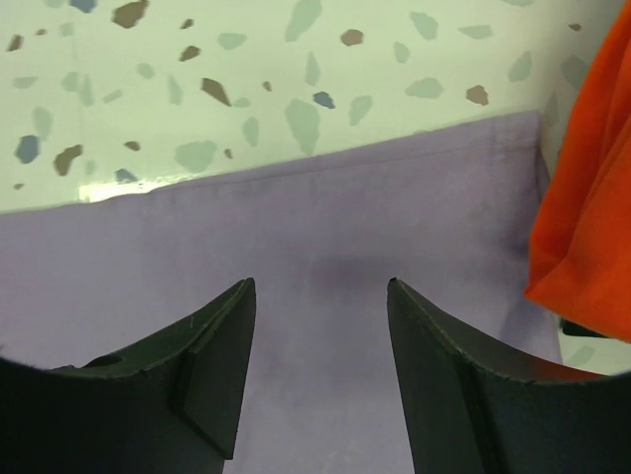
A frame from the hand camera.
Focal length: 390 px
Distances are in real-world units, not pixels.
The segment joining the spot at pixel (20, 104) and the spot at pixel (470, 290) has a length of 251 millimetres.
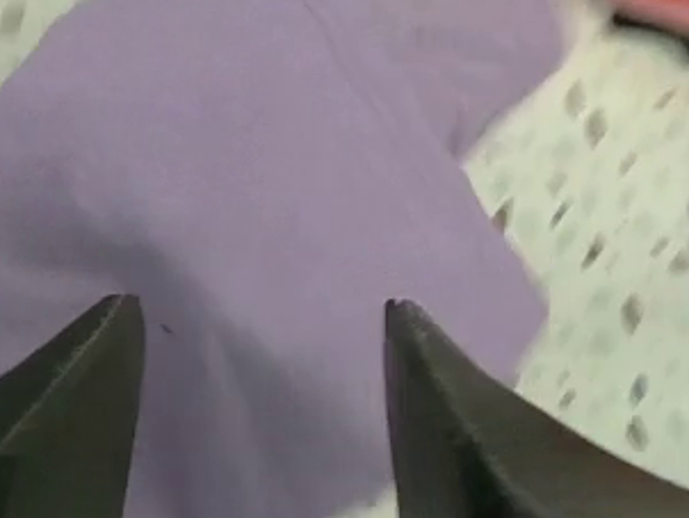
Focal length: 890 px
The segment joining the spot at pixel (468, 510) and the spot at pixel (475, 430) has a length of 13 millimetres.
